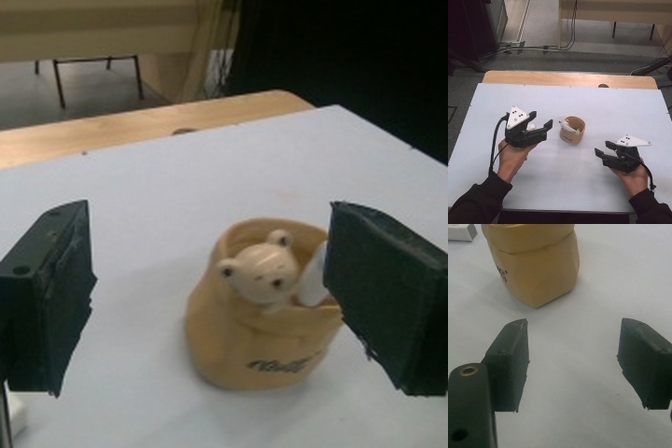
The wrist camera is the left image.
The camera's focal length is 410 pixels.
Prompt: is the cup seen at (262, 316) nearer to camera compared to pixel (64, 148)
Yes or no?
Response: yes

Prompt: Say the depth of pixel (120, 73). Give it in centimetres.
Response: approx. 227.3 cm

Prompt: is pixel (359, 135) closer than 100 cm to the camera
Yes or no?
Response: yes

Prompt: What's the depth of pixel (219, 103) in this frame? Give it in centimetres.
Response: approx. 58.9 cm

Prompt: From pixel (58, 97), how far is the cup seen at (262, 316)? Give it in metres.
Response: approx. 1.949 m

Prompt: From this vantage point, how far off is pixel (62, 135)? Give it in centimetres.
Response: approx. 43.9 cm

